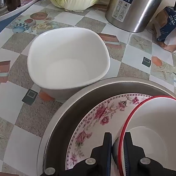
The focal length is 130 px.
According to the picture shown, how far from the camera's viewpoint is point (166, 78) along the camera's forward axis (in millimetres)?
256

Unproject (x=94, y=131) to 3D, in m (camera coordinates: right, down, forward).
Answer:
(0.006, 0.050, 0.145)

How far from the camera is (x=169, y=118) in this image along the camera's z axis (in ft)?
0.421

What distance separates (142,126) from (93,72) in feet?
0.372

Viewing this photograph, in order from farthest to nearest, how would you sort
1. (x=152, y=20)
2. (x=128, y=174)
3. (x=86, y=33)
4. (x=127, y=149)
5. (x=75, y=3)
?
(x=152, y=20)
(x=75, y=3)
(x=86, y=33)
(x=127, y=149)
(x=128, y=174)

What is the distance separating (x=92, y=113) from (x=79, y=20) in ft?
0.870

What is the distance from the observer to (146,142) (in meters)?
0.137

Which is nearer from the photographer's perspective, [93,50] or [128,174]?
[128,174]

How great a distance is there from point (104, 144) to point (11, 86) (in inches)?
7.48

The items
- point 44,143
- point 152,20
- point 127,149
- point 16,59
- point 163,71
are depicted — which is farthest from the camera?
point 152,20

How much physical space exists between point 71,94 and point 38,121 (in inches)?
2.72

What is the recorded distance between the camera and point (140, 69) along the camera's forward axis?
256mm

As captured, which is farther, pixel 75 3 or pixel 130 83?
pixel 75 3

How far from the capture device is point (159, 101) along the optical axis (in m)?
0.117

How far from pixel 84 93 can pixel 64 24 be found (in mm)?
228

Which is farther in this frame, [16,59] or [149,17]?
[149,17]

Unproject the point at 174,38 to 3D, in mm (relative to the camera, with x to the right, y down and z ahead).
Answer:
(201, -130, 252)

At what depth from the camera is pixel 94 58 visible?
20.4cm

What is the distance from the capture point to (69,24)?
0.967 ft

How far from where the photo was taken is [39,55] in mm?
187

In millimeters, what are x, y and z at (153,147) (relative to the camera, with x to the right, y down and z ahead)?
(80, 74, 135)

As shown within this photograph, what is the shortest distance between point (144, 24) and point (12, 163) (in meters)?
0.420

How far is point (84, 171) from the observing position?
0.068 metres
